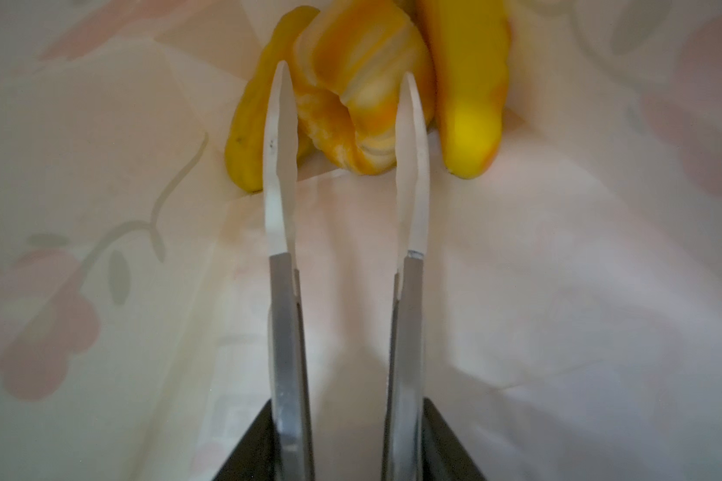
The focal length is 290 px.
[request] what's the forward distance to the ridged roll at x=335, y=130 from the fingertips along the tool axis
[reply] About 12.9 cm along the axis.
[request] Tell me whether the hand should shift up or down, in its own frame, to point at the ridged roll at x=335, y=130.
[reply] Shift up.
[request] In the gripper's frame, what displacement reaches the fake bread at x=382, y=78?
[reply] It's 1.8 cm to the right, 9.4 cm up and 10.8 cm forward in the gripper's frame.
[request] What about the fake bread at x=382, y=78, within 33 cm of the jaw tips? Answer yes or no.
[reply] Yes.
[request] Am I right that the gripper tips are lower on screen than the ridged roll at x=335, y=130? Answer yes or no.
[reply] Yes.
